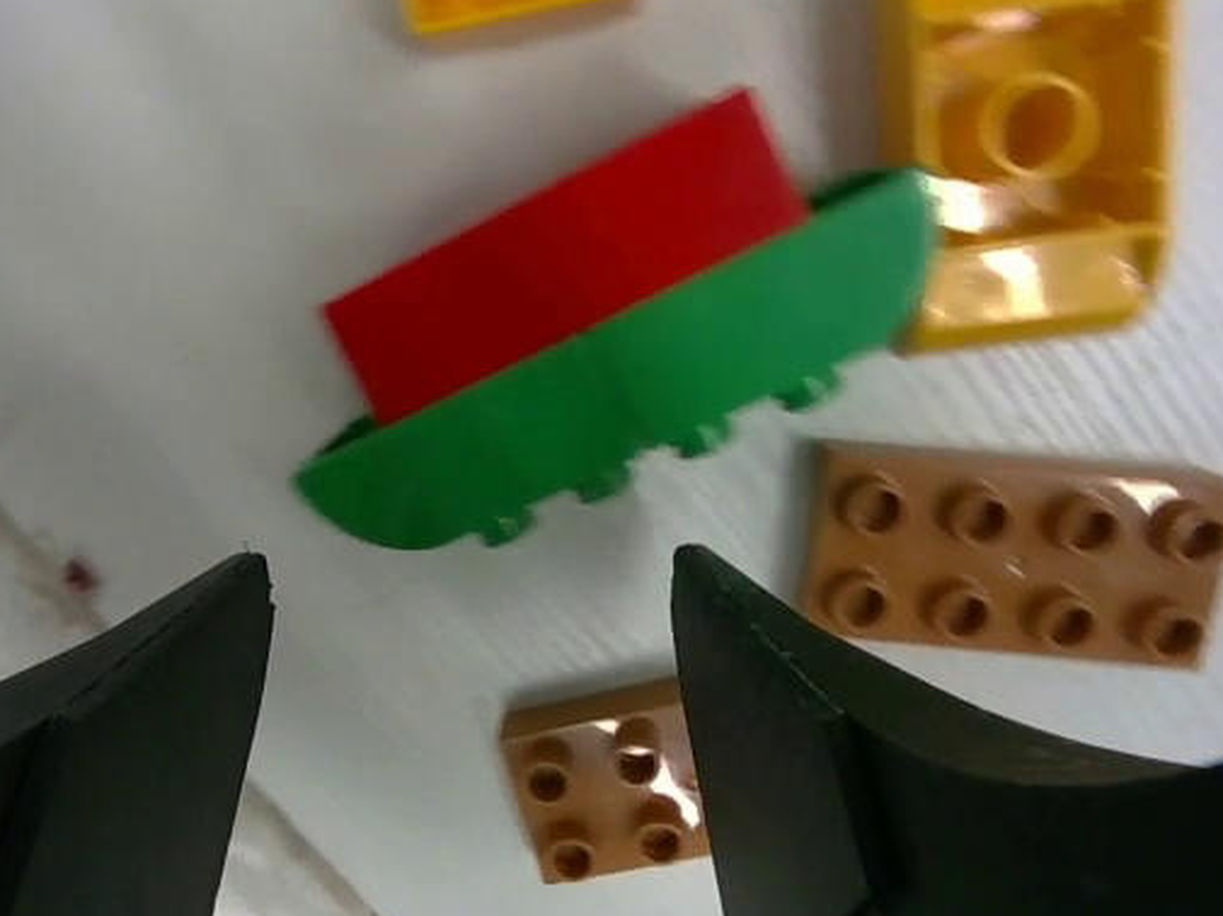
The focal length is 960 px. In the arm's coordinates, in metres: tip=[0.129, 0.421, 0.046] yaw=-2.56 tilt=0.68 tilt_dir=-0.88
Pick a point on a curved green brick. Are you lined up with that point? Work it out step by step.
Curved green brick: pixel (759, 328)
Going straight down, the gripper lands at: (485, 533)
Offset right in the image: about 0.041 m
Offset up in the image: about 0.038 m
Image right, in the arm's axes = (cos(yaw), sin(yaw)) = (cos(-2.56), sin(-2.56)) = (-0.836, -0.549)
Image up, in the arm's axes = (-sin(yaw), cos(yaw)) = (0.549, -0.836)
Move = offset right * image right + offset up * image up = 0.041 * (-0.836, -0.549) + 0.038 * (0.549, -0.836) = (-0.013, -0.054) m
Target = tip + move = (0.129, 0.421) + (-0.013, -0.054) = (0.116, 0.367) m
Length of the move = sqrt((-0.013)^2 + (-0.054)^2) = 0.056 m
Lined up (within 0.02 m)? 0.056 >= 0.02, so no
